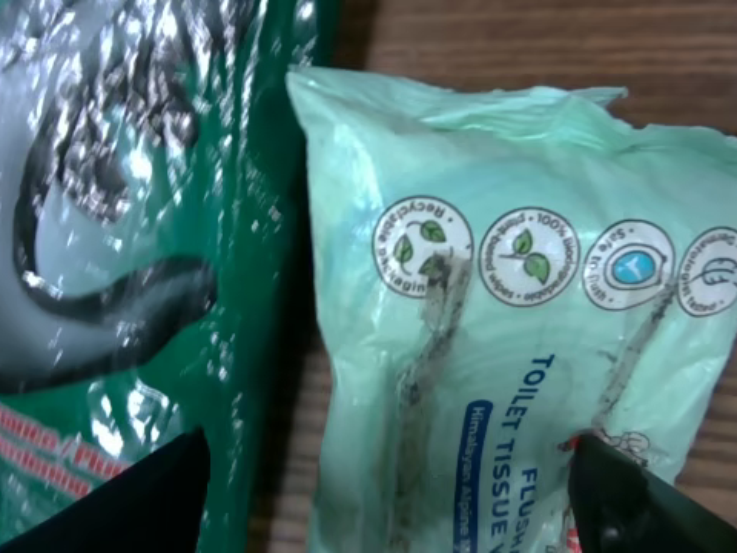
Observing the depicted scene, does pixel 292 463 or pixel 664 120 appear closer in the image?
pixel 664 120

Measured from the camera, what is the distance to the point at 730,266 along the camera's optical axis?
0.241 feet

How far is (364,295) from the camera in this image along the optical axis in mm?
80

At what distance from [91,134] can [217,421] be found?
0.212 feet

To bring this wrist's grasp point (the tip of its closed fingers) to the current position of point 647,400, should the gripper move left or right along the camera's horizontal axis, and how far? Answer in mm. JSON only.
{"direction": "right", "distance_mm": 44}

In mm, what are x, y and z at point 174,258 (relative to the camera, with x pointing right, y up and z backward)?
(-39, 4, -101)

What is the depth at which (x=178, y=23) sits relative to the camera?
0.090 metres

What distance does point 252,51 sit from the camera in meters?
0.090

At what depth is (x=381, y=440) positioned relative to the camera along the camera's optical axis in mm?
85

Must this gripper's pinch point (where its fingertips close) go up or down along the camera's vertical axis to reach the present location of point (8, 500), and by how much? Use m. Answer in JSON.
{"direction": "down", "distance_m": 0.024}

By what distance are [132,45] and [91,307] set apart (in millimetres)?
54

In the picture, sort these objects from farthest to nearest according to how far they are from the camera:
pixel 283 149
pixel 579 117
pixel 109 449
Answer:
pixel 109 449 > pixel 283 149 > pixel 579 117

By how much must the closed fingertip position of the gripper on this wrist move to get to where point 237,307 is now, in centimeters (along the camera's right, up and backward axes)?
(-3.1, 2.8, -0.8)

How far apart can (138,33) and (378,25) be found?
0.044 metres

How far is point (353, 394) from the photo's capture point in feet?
0.276

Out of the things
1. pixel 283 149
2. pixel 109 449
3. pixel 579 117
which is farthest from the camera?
pixel 109 449

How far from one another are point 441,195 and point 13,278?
0.098 m

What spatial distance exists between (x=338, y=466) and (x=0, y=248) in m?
0.087

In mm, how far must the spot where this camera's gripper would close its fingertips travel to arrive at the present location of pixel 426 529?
14

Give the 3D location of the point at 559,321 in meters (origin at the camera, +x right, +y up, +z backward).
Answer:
(0.030, -0.007, -0.078)

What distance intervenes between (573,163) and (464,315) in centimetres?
2.9

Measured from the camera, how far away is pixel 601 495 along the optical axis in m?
0.080

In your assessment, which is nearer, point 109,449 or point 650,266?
point 650,266

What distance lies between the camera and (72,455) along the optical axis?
0.122 metres

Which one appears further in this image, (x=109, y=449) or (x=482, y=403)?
(x=109, y=449)

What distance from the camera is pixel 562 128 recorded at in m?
0.074

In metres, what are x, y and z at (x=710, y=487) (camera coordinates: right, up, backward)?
(0.075, -0.046, -0.105)
